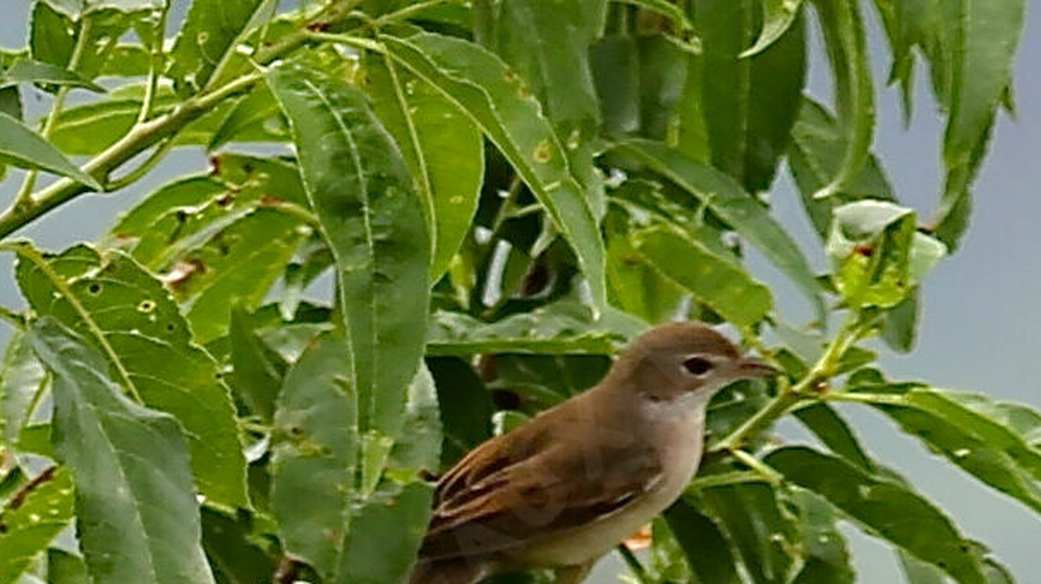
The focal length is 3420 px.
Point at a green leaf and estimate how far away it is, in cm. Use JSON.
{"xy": [365, 237], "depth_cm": 68.4}
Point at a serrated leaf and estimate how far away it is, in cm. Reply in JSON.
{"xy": [131, 507], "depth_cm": 70.1}
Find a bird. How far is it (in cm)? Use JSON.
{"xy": [540, 502], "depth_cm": 87.7}
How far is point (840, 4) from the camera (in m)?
0.800
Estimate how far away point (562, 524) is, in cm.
88.3
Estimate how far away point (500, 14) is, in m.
0.749
